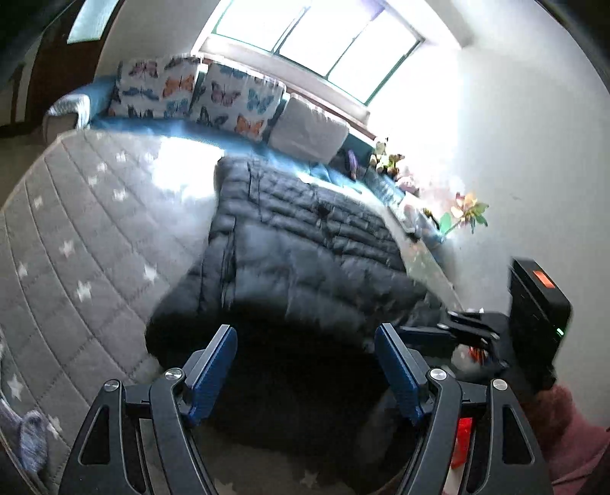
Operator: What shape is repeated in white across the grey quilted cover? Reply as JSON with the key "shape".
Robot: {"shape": "star"}
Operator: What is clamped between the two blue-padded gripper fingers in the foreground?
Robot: Nothing, they are open
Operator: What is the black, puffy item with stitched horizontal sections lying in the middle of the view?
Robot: It is a black puffer jacket.
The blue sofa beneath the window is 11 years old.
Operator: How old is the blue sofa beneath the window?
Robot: 11 years
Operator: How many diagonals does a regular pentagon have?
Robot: Five diagonals
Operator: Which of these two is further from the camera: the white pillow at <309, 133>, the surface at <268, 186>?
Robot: The white pillow at <309, 133>.
